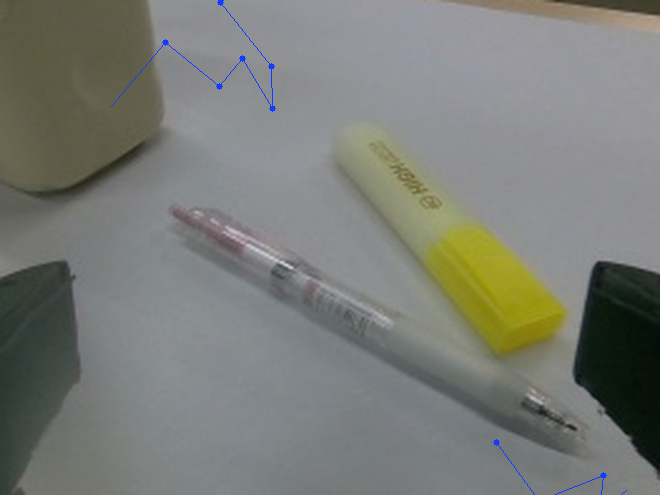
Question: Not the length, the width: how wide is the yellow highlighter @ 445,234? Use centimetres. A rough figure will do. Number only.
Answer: 2

